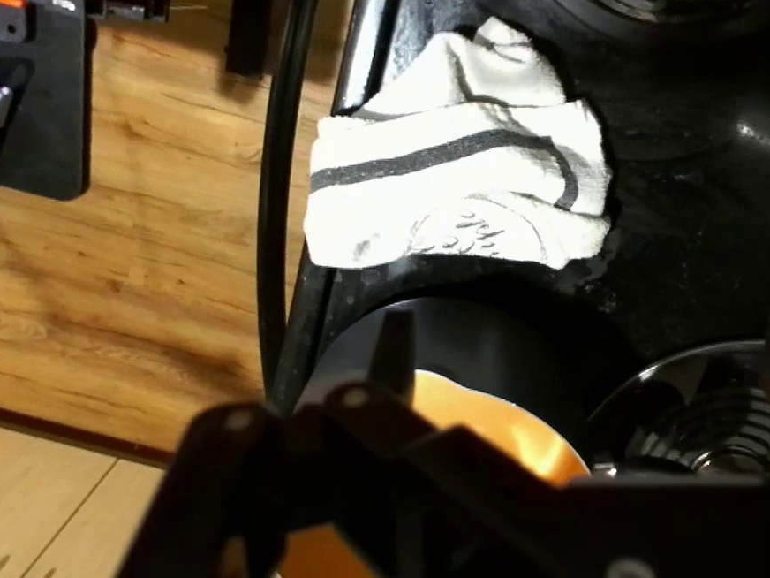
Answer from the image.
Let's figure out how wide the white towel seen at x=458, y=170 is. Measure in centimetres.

About 18.7 centimetres, judging by the image.

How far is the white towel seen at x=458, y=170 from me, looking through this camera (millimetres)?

It's 389 millimetres away.

